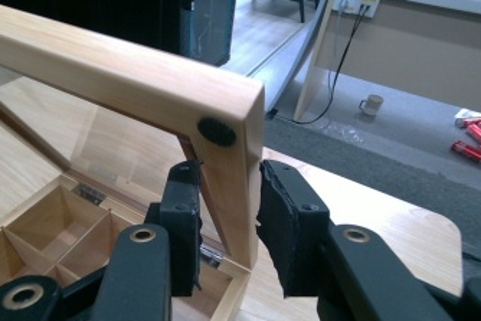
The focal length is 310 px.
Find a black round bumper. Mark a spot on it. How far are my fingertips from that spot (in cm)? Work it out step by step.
Where the fingertips would meet: at (229, 185), depth ≈ 11.2 cm
Black round bumper: at (215, 130), depth ≈ 8.9 cm
Forward = object depth - fingertip depth = 8.9 - 11.2 = -2.3 cm
Right of the fingertips ≈ -0.6 cm
Down from the fingertips ≈ -1.7 cm
Distance = sqrt(forward^2 + right^2 + down^2) = sqrt((-2.3)^2 + (-0.6)^2 + (-1.7)^2) = 2.9 cm
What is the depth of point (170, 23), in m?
1.529
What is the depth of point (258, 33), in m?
2.668
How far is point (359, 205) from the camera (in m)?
0.435
